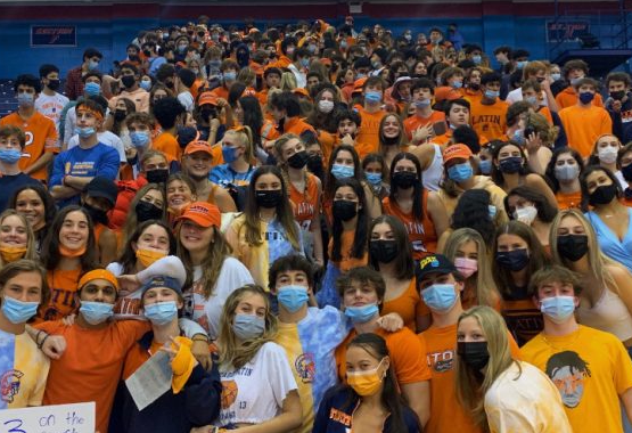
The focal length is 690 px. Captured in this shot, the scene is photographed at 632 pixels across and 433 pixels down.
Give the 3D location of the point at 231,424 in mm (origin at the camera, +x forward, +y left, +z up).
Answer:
(3556, 439, -1081)

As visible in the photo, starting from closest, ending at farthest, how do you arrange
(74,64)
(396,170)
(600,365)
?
(600,365), (396,170), (74,64)

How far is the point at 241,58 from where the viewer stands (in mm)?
12915

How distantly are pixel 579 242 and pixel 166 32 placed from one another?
19.0m

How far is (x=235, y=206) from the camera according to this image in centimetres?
562

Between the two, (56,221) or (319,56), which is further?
(319,56)

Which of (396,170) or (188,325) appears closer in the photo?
(188,325)

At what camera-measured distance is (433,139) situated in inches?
305

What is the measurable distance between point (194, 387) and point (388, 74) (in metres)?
9.20

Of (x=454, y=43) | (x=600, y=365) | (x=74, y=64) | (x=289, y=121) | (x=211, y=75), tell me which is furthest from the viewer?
(x=74, y=64)

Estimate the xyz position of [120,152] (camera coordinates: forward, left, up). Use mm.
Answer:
(6648, 1896, 621)

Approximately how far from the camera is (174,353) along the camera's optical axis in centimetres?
346

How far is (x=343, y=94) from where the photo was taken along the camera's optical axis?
34.8 ft

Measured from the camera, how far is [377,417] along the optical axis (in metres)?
3.43

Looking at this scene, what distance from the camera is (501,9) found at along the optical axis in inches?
987

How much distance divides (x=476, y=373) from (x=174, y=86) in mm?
7692

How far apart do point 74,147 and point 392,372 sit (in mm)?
4228

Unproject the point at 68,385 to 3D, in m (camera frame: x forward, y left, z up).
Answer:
(3.56, 1.30, -0.89)

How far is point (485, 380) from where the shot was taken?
330 centimetres

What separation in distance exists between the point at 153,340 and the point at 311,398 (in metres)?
0.92

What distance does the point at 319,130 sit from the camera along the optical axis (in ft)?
26.5

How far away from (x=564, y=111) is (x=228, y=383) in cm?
640

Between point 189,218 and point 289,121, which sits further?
point 289,121
